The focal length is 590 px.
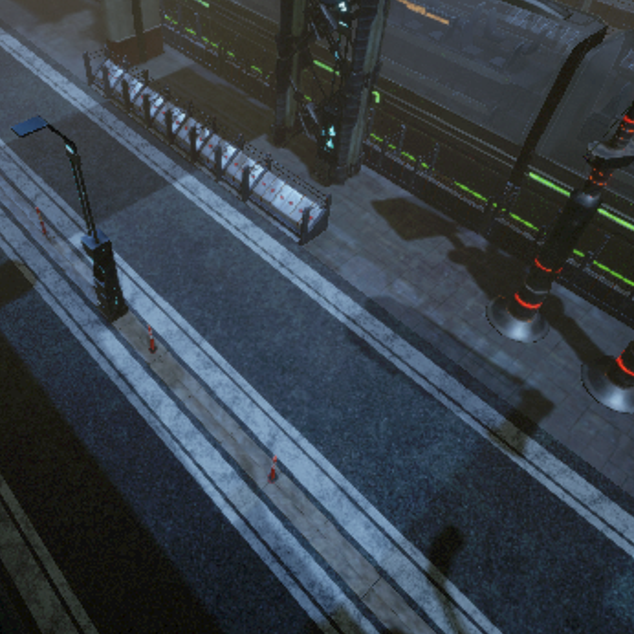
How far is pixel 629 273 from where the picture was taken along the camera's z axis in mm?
16445

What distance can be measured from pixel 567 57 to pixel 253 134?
9.09 m

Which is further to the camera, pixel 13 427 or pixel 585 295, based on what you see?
pixel 585 295

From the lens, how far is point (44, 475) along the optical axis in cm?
1129

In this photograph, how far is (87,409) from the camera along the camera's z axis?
12220 millimetres

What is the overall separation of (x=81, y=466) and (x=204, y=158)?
9.87 meters

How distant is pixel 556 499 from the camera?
40.8 feet

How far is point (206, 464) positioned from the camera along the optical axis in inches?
467

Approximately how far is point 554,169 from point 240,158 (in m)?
8.40

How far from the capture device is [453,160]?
58.4 feet

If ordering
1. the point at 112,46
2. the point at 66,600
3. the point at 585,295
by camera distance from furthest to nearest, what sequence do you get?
the point at 112,46
the point at 585,295
the point at 66,600

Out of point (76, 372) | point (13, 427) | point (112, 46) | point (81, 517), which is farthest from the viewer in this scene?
point (112, 46)

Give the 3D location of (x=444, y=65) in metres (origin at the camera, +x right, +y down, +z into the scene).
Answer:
(4.03, -8.20, 18.97)

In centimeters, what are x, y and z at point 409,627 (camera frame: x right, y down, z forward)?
(143, 511, 1070)

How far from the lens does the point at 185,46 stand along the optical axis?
69.2 feet

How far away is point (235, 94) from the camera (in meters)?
20.0

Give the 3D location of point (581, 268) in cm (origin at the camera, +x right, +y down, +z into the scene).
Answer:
(629, -127, 1524)

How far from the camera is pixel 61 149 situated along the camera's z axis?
17.3 meters

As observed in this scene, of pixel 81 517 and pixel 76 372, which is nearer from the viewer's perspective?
pixel 81 517

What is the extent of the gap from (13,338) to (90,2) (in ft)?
59.2

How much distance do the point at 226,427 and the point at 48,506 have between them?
372 centimetres

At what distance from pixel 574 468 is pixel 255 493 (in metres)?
6.38

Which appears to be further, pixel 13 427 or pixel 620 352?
pixel 620 352
